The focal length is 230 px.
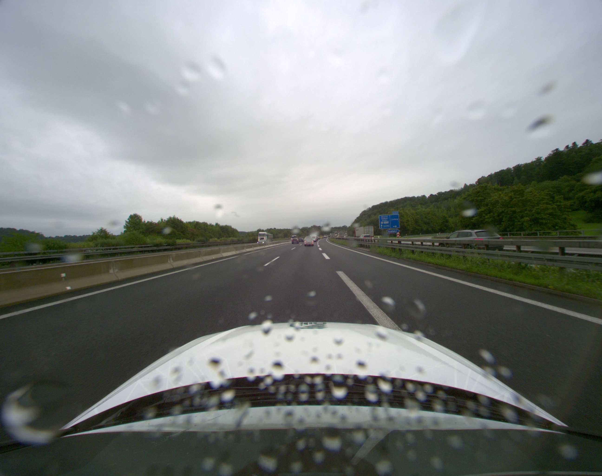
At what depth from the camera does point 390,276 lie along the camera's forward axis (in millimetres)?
8690

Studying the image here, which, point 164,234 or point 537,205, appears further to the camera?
point 164,234

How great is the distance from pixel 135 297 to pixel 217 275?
3576 mm

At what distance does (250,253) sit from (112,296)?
17914mm

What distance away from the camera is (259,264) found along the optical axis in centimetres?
1355

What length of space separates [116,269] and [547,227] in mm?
40646

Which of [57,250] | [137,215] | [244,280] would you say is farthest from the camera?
[137,215]

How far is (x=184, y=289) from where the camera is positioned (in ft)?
23.5

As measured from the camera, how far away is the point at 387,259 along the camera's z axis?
50.5ft

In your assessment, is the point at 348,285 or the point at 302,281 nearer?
the point at 348,285

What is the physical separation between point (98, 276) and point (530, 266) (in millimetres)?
14568

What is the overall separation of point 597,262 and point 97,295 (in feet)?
42.9

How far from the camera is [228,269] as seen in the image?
11354mm

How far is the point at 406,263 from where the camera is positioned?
1272 centimetres

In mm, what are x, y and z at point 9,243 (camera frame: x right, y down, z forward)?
(-24952, 595, 19032)

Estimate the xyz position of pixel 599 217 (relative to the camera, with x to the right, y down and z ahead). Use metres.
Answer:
(98.08, -6.21, 75.00)

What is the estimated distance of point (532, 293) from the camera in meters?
5.72

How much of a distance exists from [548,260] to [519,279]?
2.86ft

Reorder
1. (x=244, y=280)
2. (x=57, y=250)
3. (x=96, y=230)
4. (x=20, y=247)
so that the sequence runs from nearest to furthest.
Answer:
1. (x=244, y=280)
2. (x=20, y=247)
3. (x=57, y=250)
4. (x=96, y=230)

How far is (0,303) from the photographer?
5337 millimetres

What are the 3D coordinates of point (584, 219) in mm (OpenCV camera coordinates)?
(98748, -5942, 79593)

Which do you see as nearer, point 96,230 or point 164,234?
point 96,230

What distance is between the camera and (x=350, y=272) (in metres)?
9.84
